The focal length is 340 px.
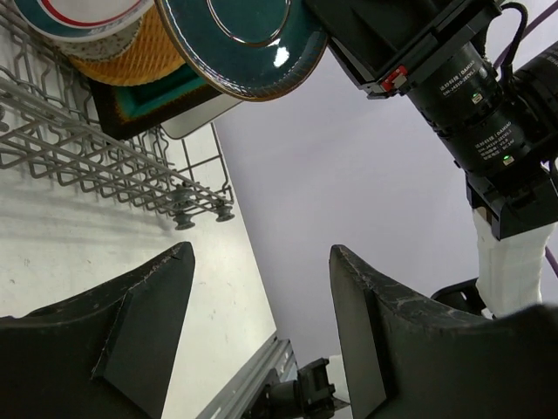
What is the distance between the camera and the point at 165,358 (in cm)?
11.4

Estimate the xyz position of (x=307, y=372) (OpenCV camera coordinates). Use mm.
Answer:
(61, 277, 591)

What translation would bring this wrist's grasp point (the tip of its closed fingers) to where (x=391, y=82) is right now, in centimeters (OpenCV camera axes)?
(9.0, -11.0, 9.5)

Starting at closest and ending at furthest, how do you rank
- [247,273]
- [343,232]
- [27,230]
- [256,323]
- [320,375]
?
[27,230], [320,375], [256,323], [247,273], [343,232]

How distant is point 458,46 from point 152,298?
251mm

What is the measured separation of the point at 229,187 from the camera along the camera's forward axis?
54.9 centimetres

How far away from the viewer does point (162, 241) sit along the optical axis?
476 mm

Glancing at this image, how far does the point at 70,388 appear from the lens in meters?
0.065

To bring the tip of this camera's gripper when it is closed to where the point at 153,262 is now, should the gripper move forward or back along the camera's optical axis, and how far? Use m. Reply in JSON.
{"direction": "back", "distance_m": 0.032}

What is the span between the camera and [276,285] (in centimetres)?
92.0

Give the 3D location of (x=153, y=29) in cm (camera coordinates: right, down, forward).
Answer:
(-13.6, -20.9, 38.7)

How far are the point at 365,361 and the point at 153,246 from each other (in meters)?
0.400

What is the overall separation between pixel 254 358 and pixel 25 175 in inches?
20.30

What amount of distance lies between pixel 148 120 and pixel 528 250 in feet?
1.432

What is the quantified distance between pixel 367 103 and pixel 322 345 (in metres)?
0.653

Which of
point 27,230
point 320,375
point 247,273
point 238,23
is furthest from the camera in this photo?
point 247,273

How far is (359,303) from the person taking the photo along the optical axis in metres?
0.096

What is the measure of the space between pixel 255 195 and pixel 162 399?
846 mm

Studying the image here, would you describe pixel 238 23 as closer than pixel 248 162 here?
Yes

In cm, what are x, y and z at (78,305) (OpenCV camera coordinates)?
(-4.5, 2.2, 8.0)

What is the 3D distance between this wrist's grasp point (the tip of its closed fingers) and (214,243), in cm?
52.2

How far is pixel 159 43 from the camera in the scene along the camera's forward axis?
390 millimetres

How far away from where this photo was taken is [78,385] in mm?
66

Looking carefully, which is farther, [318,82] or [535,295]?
[318,82]

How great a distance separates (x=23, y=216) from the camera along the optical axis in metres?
0.277

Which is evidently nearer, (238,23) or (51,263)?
(238,23)

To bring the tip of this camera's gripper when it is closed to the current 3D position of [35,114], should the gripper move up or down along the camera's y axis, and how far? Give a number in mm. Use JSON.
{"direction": "up", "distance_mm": 77}
